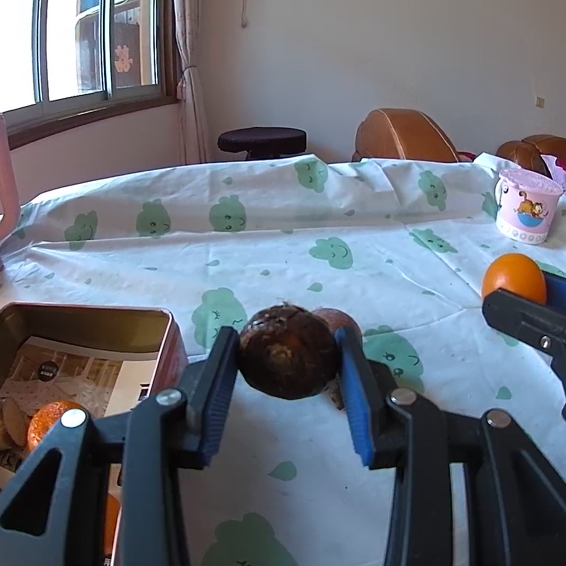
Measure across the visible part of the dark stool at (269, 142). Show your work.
Real size ≈ 56.9 cm
Edges: (217, 145), (306, 140)
Size in the image = √((306 − 217)² + (145 − 140)²) = 89 px
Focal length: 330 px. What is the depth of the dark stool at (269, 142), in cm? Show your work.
Distance from the camera = focal length × real size / size in the image = 330 × 56.9 / 89 = 211.0 cm
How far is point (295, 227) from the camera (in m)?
0.38
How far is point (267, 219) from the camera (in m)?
0.38
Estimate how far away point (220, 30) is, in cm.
204.4
